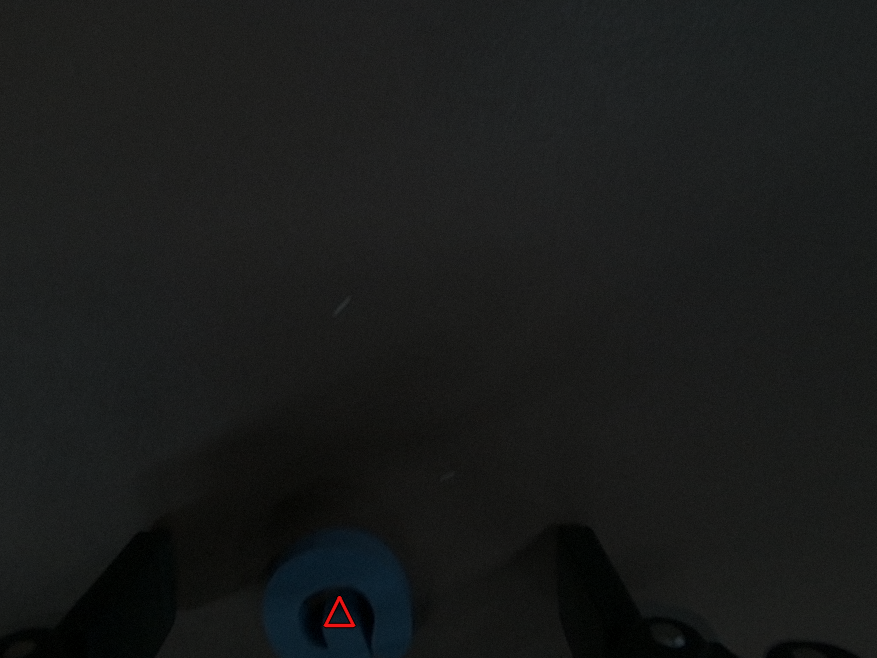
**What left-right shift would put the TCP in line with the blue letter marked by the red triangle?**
left by 0.4 centimeters

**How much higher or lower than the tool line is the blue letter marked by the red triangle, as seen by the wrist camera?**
down by 0.3 centimeters

